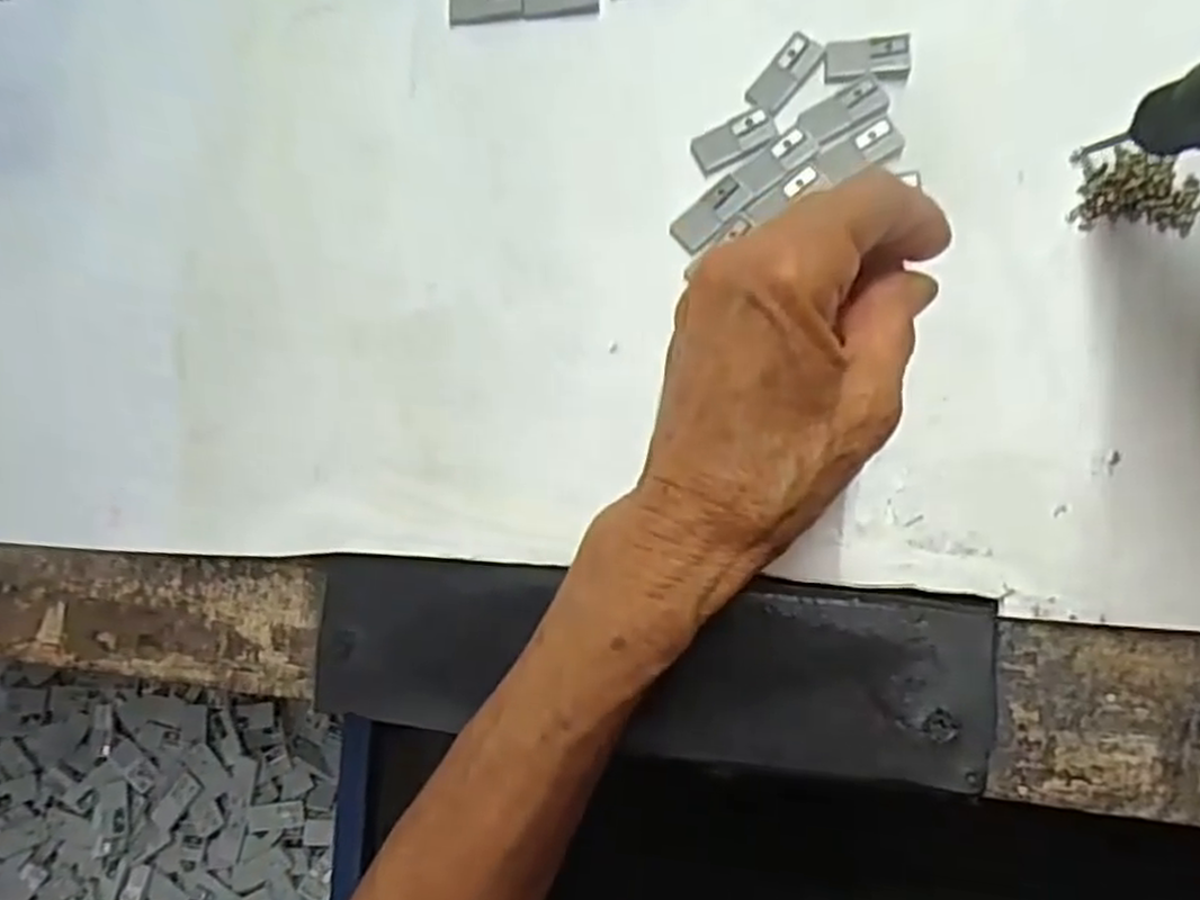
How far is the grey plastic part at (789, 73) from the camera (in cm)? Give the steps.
Opposite edges: (814, 40), (757, 108)
Real size ≈ 3.1 cm
Size in the image = √((814 - 757)² + (108 - 40)²) = 89 px
Focal length ≈ 820 px
Depth = focal length · real size / size in the image = 820 · 3.1 / 89 = 28.6 cm
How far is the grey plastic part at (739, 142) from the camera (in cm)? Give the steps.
Opposite edges: (694, 159), (773, 118)
Real size ≈ 3.1 cm
Size in the image = √((773 - 694)² + (159 - 118)²) = 89 px
Depth = focal length · real size / size in the image = 820 · 3.1 / 89 = 28.6 cm
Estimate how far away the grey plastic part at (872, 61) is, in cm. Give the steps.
Opposite edges: (823, 62), (912, 56)
Real size ≈ 3.1 cm
Size in the image = √((912 - 823)² + (62 - 56)²) = 89 px
Depth = focal length · real size / size in the image = 820 · 3.1 / 89 = 28.6 cm
